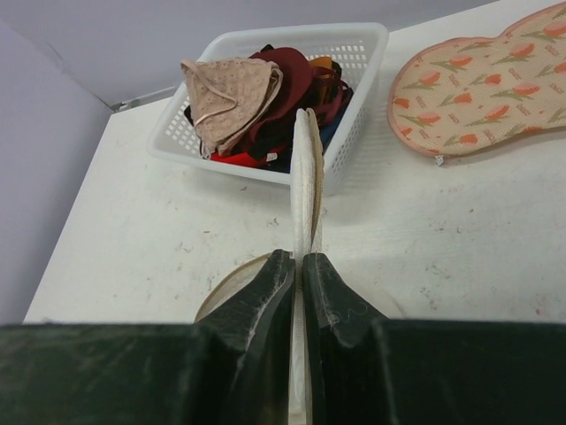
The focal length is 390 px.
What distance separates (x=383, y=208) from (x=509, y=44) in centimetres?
27.8

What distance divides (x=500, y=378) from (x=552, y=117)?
497mm

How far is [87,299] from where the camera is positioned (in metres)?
0.688

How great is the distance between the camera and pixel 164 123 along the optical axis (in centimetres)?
64.9

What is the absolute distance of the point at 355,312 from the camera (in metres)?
0.086

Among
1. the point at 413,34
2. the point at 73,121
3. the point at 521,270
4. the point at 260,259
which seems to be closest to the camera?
the point at 521,270

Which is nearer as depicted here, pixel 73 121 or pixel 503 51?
pixel 503 51

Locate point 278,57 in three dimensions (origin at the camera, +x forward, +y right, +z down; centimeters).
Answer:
(56.0, -0.6, -22.7)

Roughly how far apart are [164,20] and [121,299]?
515 mm

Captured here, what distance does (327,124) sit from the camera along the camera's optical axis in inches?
20.53

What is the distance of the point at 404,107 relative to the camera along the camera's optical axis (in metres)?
0.520

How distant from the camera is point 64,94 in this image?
903mm

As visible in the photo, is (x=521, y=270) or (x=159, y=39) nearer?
(x=521, y=270)

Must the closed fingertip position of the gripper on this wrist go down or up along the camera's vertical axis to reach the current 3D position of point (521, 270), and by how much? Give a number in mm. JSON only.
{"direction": "down", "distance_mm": 43}

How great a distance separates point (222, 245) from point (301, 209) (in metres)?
0.466

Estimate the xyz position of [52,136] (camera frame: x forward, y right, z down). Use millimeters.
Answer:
(873, -508, -167)

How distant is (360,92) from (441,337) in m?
0.473

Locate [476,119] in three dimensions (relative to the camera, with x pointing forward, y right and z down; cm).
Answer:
(46.7, 24.3, -11.6)

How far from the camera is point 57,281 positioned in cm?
75.2

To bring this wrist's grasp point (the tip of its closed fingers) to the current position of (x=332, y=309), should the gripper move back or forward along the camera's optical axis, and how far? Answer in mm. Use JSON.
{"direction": "back", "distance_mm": 62}

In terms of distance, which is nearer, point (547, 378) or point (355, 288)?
point (547, 378)

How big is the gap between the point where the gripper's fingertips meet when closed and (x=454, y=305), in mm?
324

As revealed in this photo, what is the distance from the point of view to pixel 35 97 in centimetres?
84.6

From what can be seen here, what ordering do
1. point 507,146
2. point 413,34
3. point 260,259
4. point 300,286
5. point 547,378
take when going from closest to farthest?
1. point 547,378
2. point 300,286
3. point 507,146
4. point 260,259
5. point 413,34

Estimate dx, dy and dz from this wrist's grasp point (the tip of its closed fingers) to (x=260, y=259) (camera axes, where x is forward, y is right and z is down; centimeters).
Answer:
(39.2, -3.7, 4.8)

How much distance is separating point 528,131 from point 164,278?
1.833ft

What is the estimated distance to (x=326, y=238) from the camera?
51.8cm
